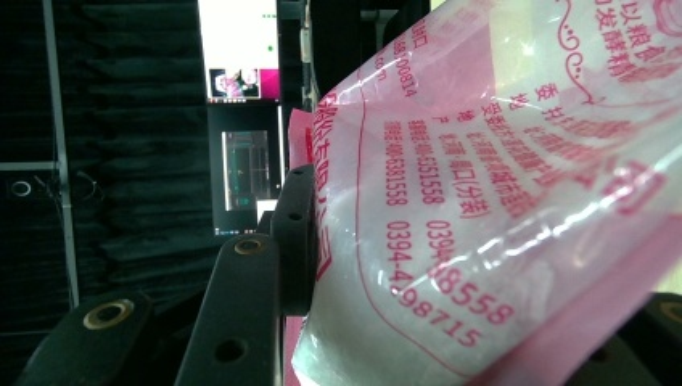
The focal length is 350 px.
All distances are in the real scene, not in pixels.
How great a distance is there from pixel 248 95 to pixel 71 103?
4.015ft

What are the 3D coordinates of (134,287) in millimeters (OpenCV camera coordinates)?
(-1407, 638, 2360)

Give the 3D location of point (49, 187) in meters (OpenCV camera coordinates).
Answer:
(-1.904, -0.040, 2.256)

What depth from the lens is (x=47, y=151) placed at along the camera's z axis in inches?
88.49

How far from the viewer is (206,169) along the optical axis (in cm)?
239.5

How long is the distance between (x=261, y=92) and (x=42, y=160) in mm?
1519

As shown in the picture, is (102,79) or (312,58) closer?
(312,58)

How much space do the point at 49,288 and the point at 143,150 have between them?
1106 millimetres

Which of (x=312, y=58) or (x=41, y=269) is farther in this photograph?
(x=41, y=269)

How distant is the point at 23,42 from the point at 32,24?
128 millimetres

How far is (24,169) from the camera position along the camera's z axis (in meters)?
2.230

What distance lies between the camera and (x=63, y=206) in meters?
2.271

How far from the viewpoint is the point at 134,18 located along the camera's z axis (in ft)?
7.514

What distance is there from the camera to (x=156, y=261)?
7.791 ft

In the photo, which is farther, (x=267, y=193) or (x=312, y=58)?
(x=267, y=193)

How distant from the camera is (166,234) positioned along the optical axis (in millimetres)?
2377

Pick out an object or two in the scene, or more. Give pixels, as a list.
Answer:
- bag (483, 200)

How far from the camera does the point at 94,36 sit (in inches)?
89.15
